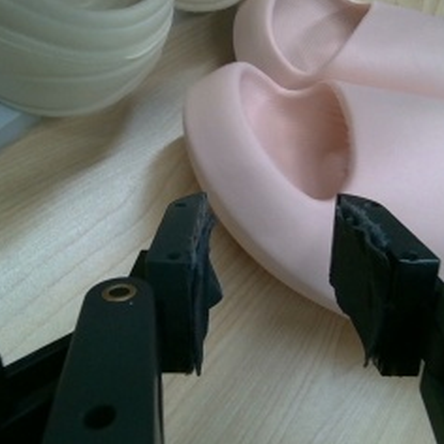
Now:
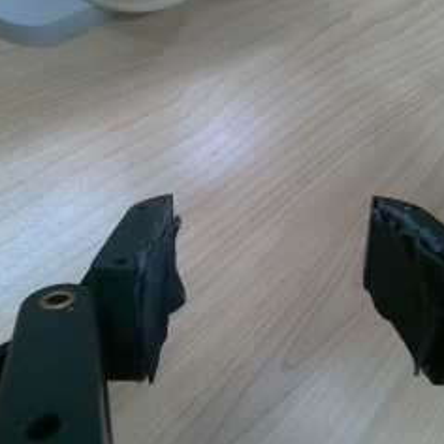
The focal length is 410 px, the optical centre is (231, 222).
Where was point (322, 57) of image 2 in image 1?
hidden
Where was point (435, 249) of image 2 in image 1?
on the gripper
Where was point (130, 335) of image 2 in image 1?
on the gripper
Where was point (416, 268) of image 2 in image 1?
on the gripper
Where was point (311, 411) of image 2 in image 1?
out of view
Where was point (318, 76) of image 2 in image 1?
hidden
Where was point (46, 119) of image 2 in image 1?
out of view
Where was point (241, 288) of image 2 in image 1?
[213, 409]
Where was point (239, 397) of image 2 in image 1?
out of view
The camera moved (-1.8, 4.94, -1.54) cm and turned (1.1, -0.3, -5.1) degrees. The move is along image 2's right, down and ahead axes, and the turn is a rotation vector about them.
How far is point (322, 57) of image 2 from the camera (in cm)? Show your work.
In image 1: hidden, so can't triangulate
Depth: about 25.5 cm
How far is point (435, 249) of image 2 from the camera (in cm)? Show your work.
In image 1: it moves with the camera, so can't triangulate
Depth: about 7.8 cm
